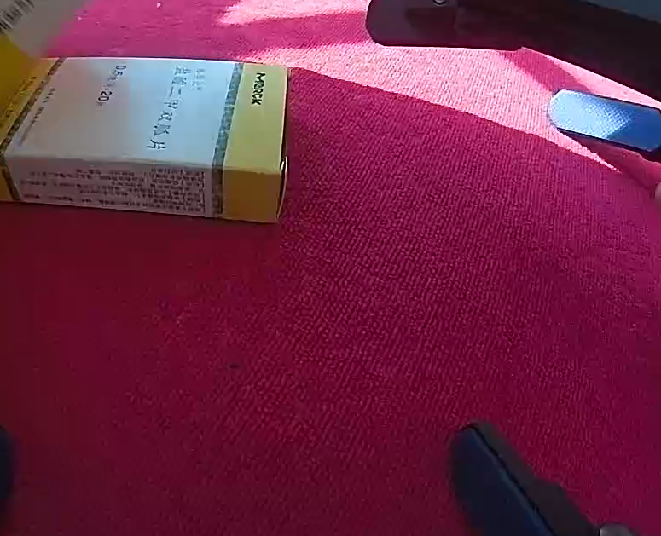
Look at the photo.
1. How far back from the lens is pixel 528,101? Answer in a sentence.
From the look of it, pixel 528,101 is 8.3 inches from the camera.
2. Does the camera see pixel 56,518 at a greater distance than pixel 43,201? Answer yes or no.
no
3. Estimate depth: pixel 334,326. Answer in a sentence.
Pixel 334,326 sits 5.0 inches from the camera.
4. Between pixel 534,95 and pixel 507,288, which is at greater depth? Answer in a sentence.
Of pixel 534,95 and pixel 507,288, the one with the larger depth is pixel 534,95.
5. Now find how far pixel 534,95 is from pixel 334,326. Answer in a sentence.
The distance from pixel 334,326 to pixel 534,95 is 6.1 inches.
